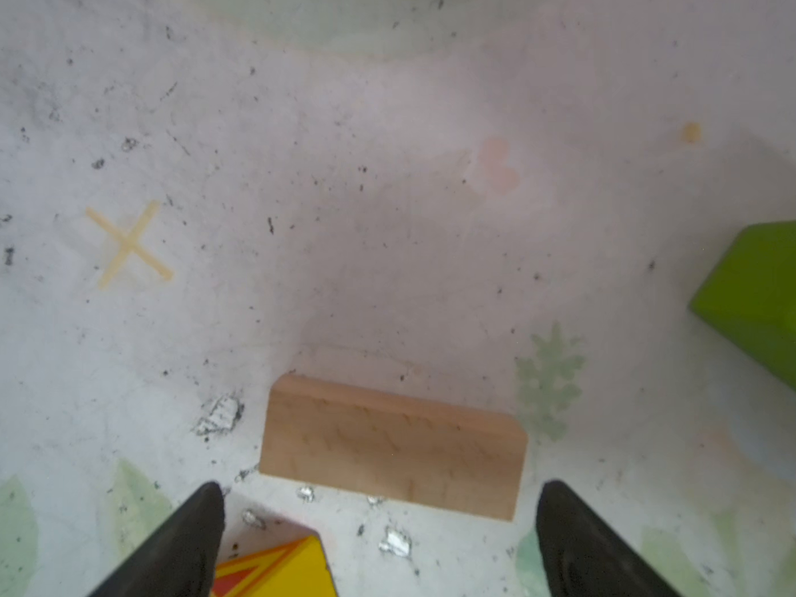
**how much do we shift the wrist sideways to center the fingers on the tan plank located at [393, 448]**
0.5 cm right.

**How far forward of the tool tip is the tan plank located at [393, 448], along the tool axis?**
Around 1.7 cm.

